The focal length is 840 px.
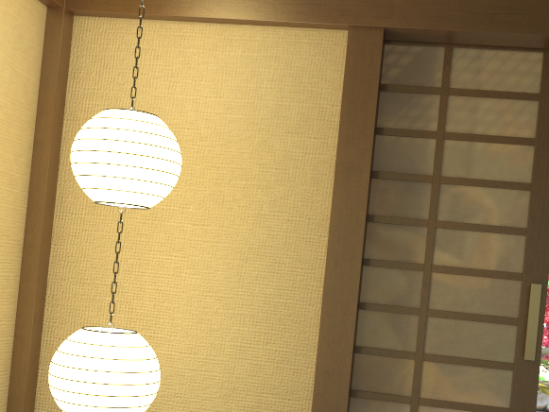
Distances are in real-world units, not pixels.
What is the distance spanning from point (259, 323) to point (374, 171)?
2.56ft

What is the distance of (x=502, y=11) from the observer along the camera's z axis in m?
3.24

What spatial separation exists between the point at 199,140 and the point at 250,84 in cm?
31

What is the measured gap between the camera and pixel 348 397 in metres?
3.21

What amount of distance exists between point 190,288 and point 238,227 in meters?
0.32

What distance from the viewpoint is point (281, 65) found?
342 cm

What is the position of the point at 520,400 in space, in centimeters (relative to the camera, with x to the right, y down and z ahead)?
(97, 77, 327)

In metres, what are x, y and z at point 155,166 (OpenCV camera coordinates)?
(-0.37, -0.12, 2.65)

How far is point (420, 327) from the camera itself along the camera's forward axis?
3.36m

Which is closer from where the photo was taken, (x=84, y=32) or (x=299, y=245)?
(x=299, y=245)

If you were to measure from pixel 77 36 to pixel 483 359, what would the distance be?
2142 mm

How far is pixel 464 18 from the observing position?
3.26 meters

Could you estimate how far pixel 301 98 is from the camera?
3399mm

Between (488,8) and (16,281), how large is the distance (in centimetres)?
214

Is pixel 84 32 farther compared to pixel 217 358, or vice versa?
pixel 84 32

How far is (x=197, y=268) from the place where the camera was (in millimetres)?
3404

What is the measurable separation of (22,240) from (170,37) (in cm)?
103

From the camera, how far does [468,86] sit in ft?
11.2

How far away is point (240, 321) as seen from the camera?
3.36m

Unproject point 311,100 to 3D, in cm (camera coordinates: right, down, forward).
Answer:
(15, -42, 339)
